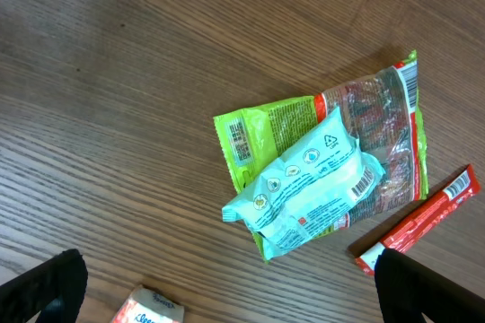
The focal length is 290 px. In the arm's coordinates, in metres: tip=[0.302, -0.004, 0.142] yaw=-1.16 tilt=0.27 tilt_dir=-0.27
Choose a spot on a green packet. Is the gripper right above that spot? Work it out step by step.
Green packet: at (259, 130)
Going straight down, the gripper lands at: (199, 156)
Gap right in the image ≈ 0.047 m
Gap up in the image ≈ 0.023 m
Image right, in the arm's axes = (cos(yaw), sin(yaw)) = (cos(-1.16), sin(-1.16)) = (0.399, -0.917)
Image up, in the arm's axes = (-sin(yaw), cos(yaw)) = (0.917, 0.399)
Move = gap right * image right + gap up * image up = 0.047 * (0.399, -0.917) + 0.023 * (0.917, 0.399) = (0.040, -0.034) m
Target = tip + move = (0.302, -0.004) + (0.040, -0.034) = (0.342, -0.038) m
Distance to move = sqrt(0.040^2 + (-0.034)^2) = 0.052 m
Lined up (within 0.02 m)? 0.052 >= 0.02, so no
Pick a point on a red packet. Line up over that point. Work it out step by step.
Red packet: at (422, 220)
Going straight down, the gripper lands at: (199, 156)
Gap right in the image ≈ 0.221 m
Gap up in the image ≈ -0.070 m
Image right, in the arm's axes = (cos(yaw), sin(yaw)) = (cos(-1.16), sin(-1.16)) = (0.399, -0.917)
Image up, in the arm's axes = (-sin(yaw), cos(yaw)) = (0.917, 0.399)
Move = gap right * image right + gap up * image up = 0.221 * (0.399, -0.917) + (-0.070) * (0.917, 0.399) = (0.024, -0.231) m
Target = tip + move = (0.302, -0.004) + (0.024, -0.231) = (0.326, -0.235) m
Distance to move = sqrt(0.024^2 + (-0.231)^2) = 0.232 m
Already lined up (within 0.02 m)? 0.232 >= 0.02, so no
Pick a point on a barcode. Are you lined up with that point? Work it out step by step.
Barcode: at (460, 184)
Going straight down, the gripper lands at: (199, 156)
Gap right in the image ≈ 0.263 m
Gap up in the image ≈ -0.035 m
Image right, in the arm's axes = (cos(yaw), sin(yaw)) = (cos(-1.16), sin(-1.16)) = (0.399, -0.917)
Image up, in the arm's axes = (-sin(yaw), cos(yaw)) = (0.917, 0.399)
Move = gap right * image right + gap up * image up = 0.263 * (0.399, -0.917) + (-0.035) * (0.917, 0.399) = (0.073, -0.255) m
Target = tip + move = (0.302, -0.004) + (0.073, -0.255) = (0.375, -0.259) m
Distance to move = sqrt(0.073^2 + (-0.255)^2) = 0.265 m
Lined up (within 0.02 m)? 0.265 >= 0.02, so no
